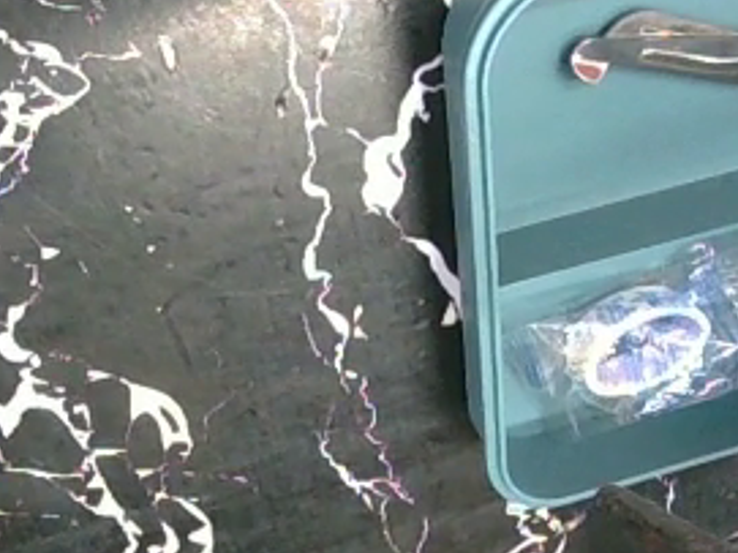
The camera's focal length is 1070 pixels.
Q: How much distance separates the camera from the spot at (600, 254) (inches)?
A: Relative to the camera, the spot at (600, 254) sits at a depth of 11.1 inches.
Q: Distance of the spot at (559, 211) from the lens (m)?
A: Relative to the camera, the spot at (559, 211) sits at a depth of 0.294 metres.
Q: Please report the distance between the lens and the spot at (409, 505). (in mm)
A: The estimated depth of the spot at (409, 505) from the camera is 334 millimetres.
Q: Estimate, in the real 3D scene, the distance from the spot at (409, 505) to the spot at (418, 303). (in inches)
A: The actual distance between the spot at (409, 505) and the spot at (418, 303) is close to 2.9 inches.
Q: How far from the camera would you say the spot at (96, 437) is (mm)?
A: Looking through the camera, the spot at (96, 437) is about 286 millimetres away.
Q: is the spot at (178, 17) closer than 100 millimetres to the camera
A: no
